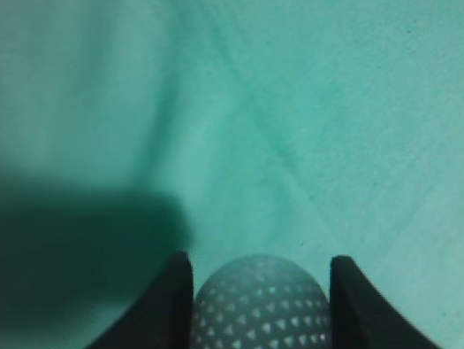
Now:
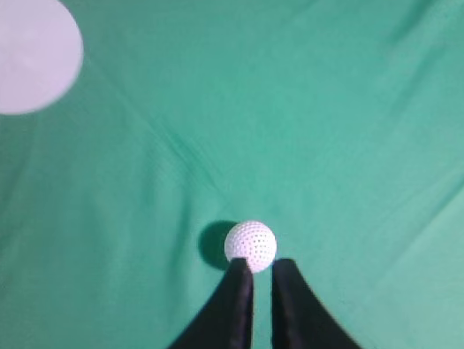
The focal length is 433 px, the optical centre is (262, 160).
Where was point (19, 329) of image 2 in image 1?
out of view
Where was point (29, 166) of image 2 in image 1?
out of view
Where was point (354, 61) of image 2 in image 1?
out of view
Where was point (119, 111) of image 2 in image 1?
out of view
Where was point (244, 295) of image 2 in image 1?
on the gripper
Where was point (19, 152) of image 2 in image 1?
out of view
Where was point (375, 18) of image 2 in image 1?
out of view
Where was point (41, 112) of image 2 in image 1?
out of view
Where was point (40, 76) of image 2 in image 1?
out of view
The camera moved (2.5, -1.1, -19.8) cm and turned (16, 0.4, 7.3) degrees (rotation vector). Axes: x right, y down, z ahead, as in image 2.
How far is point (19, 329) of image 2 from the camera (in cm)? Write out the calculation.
In image 1: out of view, so can't triangulate
Depth by eye ≈ 35.4 cm
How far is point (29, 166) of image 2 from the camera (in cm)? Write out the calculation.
In image 1: out of view, so can't triangulate
Depth by eye ≈ 40.1 cm
